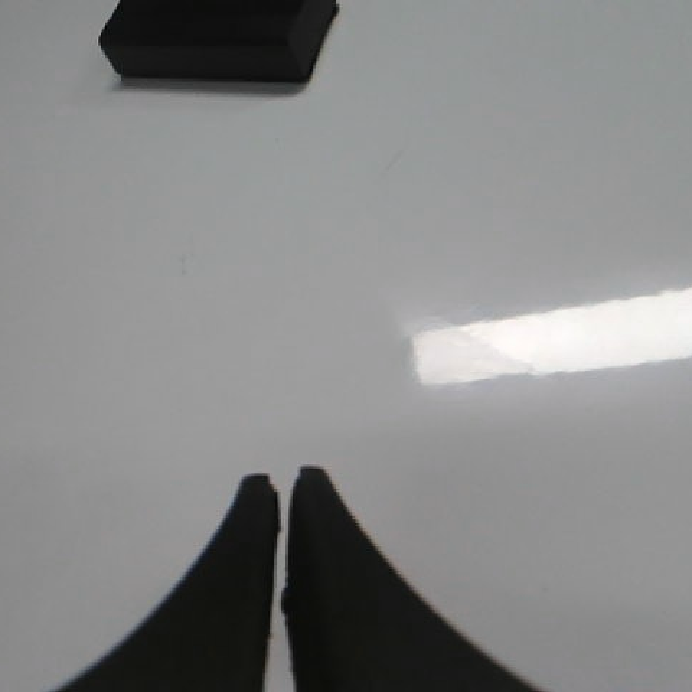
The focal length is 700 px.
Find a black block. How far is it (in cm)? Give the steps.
Pixel: (216, 35)
Edges: (98, 44), (323, 44)
Apparent span = 323 - 98 = 225 px
Real span ≈ 13.4 cm
Depth = focal length * real span / apparent span = 700 * 13.4 / 225 = 41.7 cm
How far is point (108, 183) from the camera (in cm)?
39.7
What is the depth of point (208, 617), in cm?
7.3
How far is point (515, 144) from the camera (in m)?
0.32
